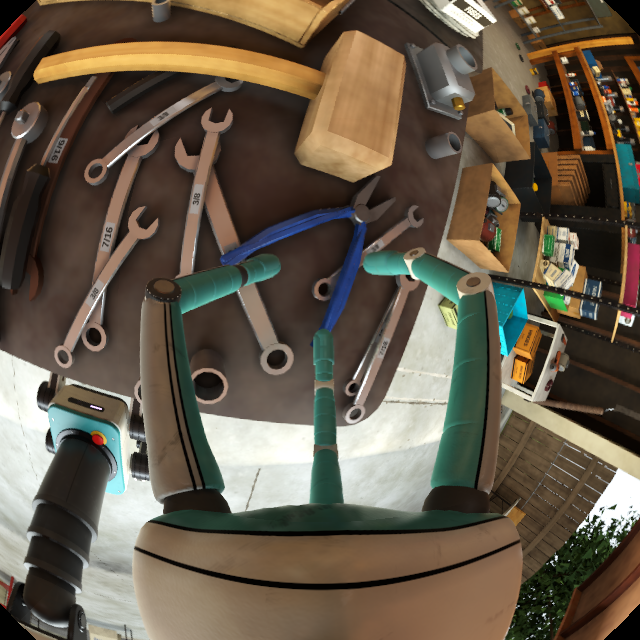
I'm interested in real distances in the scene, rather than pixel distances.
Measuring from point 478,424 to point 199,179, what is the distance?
8.01 inches

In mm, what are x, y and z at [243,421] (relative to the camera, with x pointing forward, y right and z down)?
(1022, -331, 439)

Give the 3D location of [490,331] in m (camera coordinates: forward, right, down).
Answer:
(0.064, 0.050, 0.003)

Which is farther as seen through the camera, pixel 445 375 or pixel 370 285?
pixel 445 375

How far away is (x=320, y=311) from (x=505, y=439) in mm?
3615

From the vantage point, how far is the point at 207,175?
0.153m

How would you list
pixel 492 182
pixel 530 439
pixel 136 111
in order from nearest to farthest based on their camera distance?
pixel 136 111 < pixel 492 182 < pixel 530 439

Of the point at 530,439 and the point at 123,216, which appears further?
the point at 530,439

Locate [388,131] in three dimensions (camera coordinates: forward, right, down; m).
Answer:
(0.149, 0.050, -0.138)

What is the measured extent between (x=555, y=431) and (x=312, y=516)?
283.4 centimetres

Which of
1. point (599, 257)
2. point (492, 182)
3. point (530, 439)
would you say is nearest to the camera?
point (492, 182)

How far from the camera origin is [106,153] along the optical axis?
0.122 meters

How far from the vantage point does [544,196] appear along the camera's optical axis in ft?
4.608

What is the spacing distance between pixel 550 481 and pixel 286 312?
363.4cm

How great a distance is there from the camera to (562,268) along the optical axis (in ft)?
3.847

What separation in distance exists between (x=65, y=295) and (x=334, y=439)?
23.4 cm

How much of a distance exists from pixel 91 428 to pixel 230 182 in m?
0.665

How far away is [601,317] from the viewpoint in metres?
1.535

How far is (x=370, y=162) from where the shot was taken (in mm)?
158

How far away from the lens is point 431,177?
248 millimetres

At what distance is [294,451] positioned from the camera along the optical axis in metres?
1.176

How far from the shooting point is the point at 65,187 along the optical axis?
0.113m
